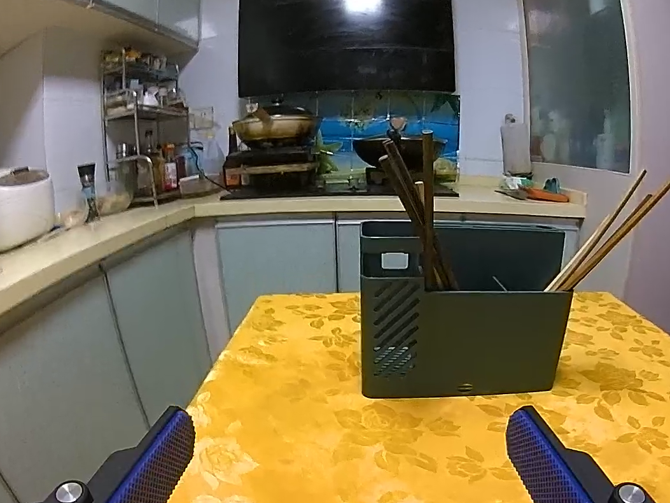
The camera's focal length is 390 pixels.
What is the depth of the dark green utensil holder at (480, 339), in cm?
39.0
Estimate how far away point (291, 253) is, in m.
1.139
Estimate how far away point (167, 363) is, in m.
0.985
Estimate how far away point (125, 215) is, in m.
1.025
